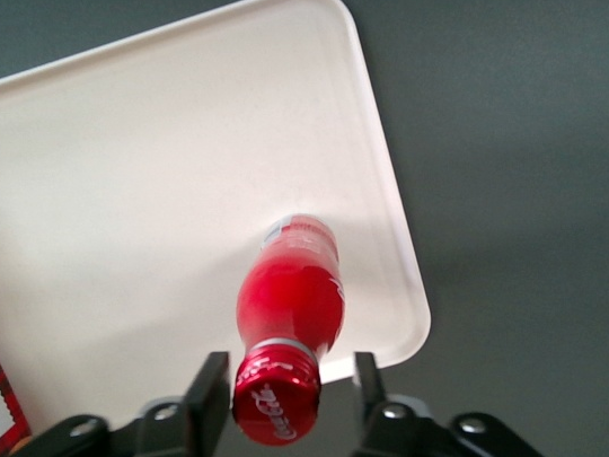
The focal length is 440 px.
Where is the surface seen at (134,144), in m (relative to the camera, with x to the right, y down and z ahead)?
(-0.115, -0.057, 0.296)

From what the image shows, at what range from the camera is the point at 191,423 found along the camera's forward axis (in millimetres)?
112

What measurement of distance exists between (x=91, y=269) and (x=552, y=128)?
0.337 metres

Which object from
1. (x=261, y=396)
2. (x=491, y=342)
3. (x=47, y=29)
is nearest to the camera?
(x=261, y=396)

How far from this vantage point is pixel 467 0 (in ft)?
0.910

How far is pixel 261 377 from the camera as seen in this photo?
0.433ft

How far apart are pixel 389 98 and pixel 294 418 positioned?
220 millimetres

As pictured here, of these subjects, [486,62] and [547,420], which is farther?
[547,420]

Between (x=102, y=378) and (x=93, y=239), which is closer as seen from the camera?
(x=93, y=239)

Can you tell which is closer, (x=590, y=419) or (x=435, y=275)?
(x=435, y=275)

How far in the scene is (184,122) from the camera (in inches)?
11.52

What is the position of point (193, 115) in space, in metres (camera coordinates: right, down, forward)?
(-0.074, -0.076, 0.292)

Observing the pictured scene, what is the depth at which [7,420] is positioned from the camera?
1.017 feet

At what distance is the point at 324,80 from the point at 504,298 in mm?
203

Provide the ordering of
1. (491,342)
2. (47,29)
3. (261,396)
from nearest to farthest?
(261,396) → (47,29) → (491,342)

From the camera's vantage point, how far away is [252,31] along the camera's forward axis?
0.281 m

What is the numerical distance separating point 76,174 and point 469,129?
271 millimetres

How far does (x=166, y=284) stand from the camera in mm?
314

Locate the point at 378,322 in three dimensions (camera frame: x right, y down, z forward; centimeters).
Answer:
(5.4, 6.9, 31.8)

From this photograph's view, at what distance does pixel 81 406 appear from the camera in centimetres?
33.3

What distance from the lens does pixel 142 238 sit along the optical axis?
0.308 m

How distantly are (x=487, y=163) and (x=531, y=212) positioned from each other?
0.049m

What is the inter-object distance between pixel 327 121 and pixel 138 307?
0.190 metres
